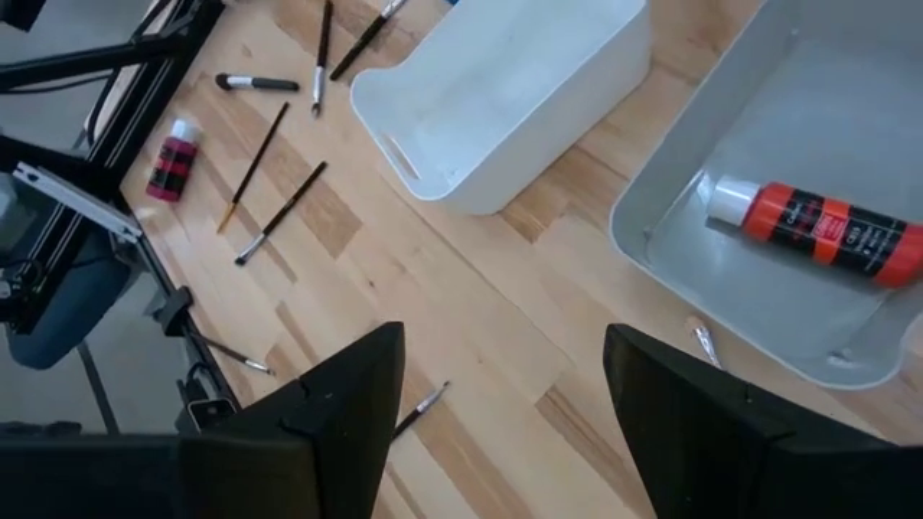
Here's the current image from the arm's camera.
lateral offset of the white cap at column 736, row 192 from the gripper fingers? Report lengths in centimeters. Use signs: + is left. Answer: -15.1
lateral offset of the grey tray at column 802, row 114 from the gripper fingers? Report lengths in centimeters. Use signs: + is left. Answer: -20.1
lateral offset of the red bottle at column 857, row 240 from the gripper fingers? Report lengths in centimeters. Positive means left. Answer: -19.4
From the tips of the fingers, how far forward along the approach axis is the white cap at column 736, row 192? Report lengths in centimeters. Answer: 17.7
how far do I still have to push forward to be even with the grey tray
Report lengths in centimeters. Answer: 20.8
Quick check: fingertips to the red bottle at column 857, row 240, along the approach axis, how far? Report lengths in centimeters. Answer: 13.4
